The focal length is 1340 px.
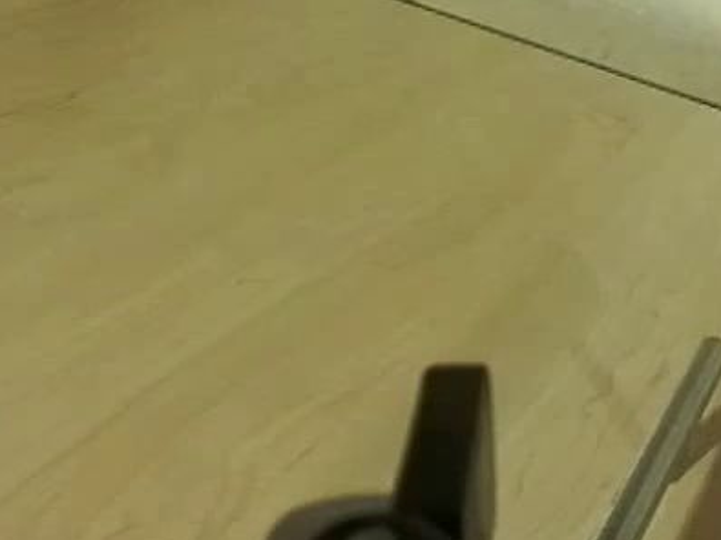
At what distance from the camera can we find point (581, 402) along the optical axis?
44.8cm

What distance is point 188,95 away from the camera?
2.109 feet

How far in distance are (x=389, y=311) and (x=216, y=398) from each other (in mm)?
90

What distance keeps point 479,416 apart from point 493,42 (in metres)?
0.69

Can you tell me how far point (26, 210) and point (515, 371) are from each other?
0.605 feet

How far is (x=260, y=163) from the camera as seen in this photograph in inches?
23.11

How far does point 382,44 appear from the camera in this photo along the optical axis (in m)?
0.77

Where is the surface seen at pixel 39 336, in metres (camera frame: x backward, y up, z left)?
(-0.432, -0.020, 0.095)

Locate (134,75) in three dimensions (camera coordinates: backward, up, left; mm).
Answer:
(-654, 91, 102)

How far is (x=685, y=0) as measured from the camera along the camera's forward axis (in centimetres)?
88.2

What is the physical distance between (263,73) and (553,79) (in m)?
0.18

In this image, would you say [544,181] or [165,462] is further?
[544,181]

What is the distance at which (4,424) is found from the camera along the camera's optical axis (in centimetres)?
38.9

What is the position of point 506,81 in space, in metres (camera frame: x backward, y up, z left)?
(-0.752, 0.107, -0.083)

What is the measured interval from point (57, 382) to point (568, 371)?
16.9 centimetres

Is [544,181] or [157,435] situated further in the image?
[544,181]

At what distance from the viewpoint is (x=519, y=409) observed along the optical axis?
439 millimetres

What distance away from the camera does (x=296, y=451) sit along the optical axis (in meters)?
0.40

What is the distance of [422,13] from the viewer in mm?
839

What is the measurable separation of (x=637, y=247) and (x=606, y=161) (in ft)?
0.33
